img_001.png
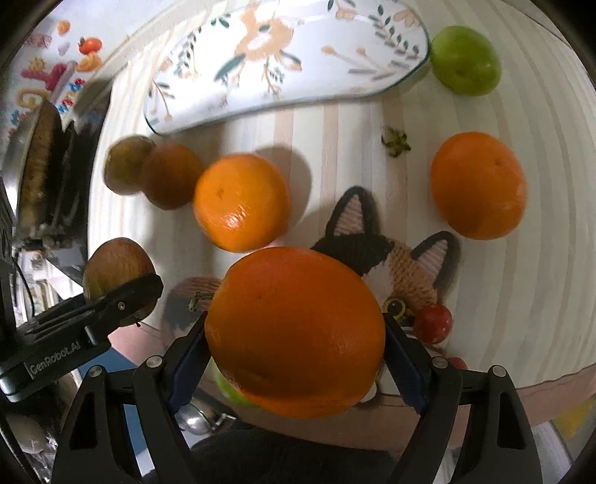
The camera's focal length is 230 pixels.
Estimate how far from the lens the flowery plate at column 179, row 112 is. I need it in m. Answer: Maybe 0.178 metres.
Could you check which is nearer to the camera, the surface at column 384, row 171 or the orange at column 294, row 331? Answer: The orange at column 294, row 331, by the look of it.
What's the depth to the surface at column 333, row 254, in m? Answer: Roughly 0.151 metres from the viewpoint.
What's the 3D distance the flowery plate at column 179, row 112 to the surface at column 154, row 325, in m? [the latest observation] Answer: My estimate is 0.234 metres.
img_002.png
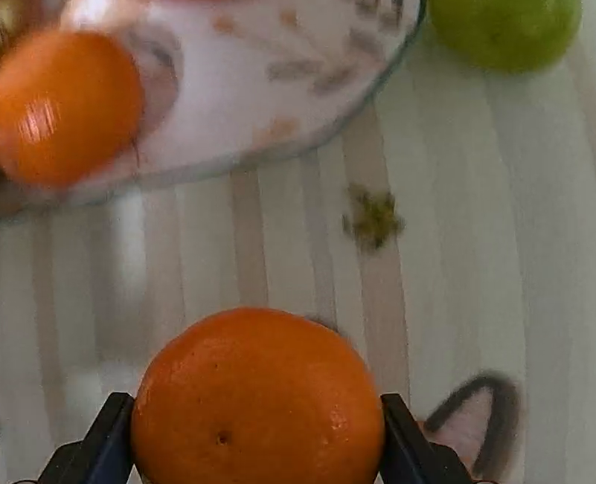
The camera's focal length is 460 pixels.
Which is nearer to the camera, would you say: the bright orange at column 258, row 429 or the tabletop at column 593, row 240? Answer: The bright orange is the nearer one.
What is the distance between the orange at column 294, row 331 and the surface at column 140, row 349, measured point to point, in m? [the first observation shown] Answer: My estimate is 0.292 metres.
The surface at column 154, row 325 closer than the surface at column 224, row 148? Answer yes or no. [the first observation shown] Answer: No.
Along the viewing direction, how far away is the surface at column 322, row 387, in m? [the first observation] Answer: Its depth is about 0.073 metres.
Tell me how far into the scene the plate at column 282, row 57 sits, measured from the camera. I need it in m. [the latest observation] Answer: 0.161 metres.
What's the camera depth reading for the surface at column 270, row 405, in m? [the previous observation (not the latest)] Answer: 0.079 metres or so.
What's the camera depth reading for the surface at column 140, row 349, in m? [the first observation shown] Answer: 0.245 metres, roughly.
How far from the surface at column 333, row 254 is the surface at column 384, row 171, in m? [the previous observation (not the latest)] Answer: Roughly 0.064 metres in a straight line.
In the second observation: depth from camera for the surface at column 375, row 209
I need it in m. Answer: Roughly 0.157 metres from the viewpoint.
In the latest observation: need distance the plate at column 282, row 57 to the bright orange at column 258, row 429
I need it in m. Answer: It's about 0.129 metres.
